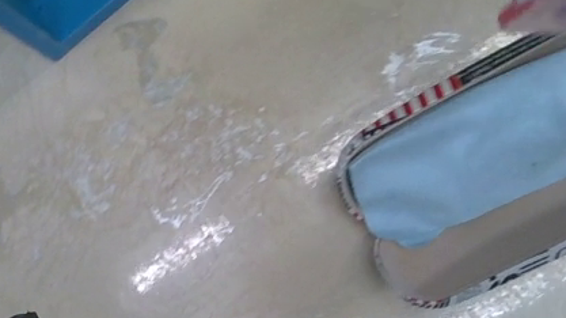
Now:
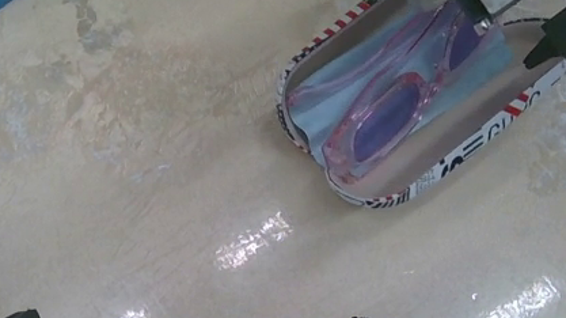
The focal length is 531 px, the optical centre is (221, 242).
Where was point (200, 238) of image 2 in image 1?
[260, 305]
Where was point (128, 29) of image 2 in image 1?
[190, 79]
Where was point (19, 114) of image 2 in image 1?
[86, 172]
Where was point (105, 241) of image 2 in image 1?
[170, 302]
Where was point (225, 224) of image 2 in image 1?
[285, 293]
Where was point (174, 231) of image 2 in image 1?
[235, 297]
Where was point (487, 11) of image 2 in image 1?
moved
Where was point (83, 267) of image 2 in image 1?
out of view
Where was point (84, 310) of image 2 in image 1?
out of view
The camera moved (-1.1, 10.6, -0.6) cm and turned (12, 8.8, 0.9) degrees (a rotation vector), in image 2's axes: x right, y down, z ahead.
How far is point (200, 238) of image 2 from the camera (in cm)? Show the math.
Same point in image 1: (260, 305)
Lens distortion: small
Without the rotation = (260, 305) rotated by (-12, -8.8, -0.9) degrees = (180, 423)
Disparity in y = 423 − 238 = 185 px
Pixels from centre = 423 − 242 = 181 px
Depth = (focal length × move down − pixels from centre × move ahead) ÷ disparity = (531 × 10.6 − 181 × (-0.6)) ÷ 185 = (5628.6 − (-108.6)) ÷ 185 = 5737.2 ÷ 185 = 31.0 cm
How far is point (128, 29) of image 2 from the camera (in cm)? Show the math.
Same point in image 1: (190, 79)
Lens distortion: small
Without the rotation = (190, 79) rotated by (-12, -8.8, -0.9) degrees = (108, 194)
Disparity in y = 194 − 29 = 165 px
Pixels from centre = 194 − 242 = -48 px
Depth = (focal length × move down − pixels from centre × move ahead) ÷ disparity = (531 × 10.6 − (-48) × (-0.6)) ÷ 165 = (5628.6 − 28.8) ÷ 165 = 5599.8 ÷ 165 = 33.9 cm
